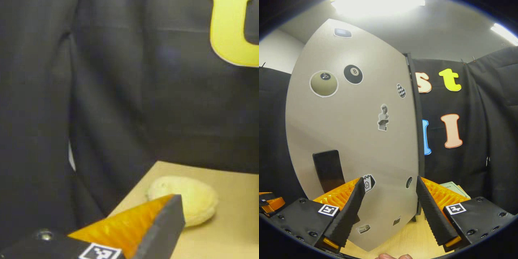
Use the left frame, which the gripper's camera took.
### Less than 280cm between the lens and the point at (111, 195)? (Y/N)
Y.

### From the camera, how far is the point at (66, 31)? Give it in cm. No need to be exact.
Around 92cm.

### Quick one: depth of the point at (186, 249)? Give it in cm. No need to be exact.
The camera is 60cm from the point at (186, 249).

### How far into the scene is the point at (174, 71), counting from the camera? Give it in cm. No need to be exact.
Estimated at 87cm.

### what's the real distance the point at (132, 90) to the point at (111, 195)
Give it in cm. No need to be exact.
Approximately 58cm.

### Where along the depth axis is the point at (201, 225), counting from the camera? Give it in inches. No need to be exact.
The depth is 27in.

